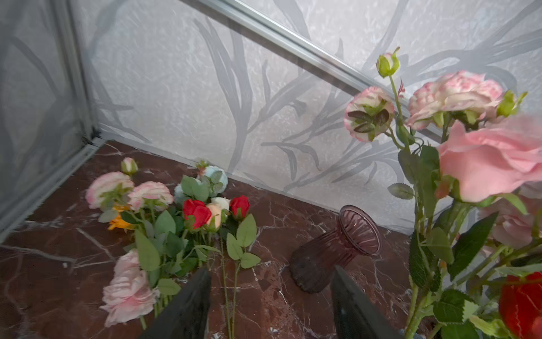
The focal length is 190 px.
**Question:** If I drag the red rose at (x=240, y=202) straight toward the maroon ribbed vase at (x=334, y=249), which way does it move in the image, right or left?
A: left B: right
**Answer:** B: right

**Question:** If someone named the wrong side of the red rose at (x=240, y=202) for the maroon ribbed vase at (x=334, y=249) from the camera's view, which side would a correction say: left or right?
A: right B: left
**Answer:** A: right

